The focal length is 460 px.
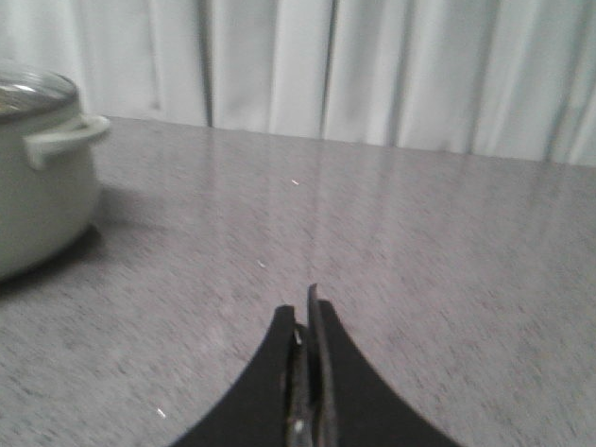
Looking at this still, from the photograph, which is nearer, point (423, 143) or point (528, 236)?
point (528, 236)

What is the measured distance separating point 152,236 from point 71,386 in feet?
0.622

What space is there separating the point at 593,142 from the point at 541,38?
0.183 m

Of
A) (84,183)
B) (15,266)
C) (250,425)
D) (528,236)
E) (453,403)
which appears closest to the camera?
(250,425)

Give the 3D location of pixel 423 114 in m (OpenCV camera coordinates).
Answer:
(0.200, -0.173, 0.739)

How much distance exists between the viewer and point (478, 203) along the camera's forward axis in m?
0.576

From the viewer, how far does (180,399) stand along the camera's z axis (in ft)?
0.945

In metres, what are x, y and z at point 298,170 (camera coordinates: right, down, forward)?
(0.001, -0.074, 0.643)

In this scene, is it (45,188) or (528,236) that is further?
(528,236)

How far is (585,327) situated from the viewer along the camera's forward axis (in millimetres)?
373

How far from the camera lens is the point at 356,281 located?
16.19 inches

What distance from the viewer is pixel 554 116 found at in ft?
2.333

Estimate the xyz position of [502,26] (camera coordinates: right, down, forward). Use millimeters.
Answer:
(298, -286, 676)

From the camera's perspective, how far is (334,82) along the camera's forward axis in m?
0.739

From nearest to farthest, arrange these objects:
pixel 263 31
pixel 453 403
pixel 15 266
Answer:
1. pixel 453 403
2. pixel 15 266
3. pixel 263 31

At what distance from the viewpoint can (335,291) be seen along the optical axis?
395mm

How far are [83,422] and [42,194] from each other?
7.12 inches

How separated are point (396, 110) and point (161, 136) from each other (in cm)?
38.1

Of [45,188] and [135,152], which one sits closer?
[45,188]

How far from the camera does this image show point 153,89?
804mm

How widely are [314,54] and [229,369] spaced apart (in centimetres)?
55.6

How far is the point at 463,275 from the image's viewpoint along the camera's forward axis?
16.88 inches

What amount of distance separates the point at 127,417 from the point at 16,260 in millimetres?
167
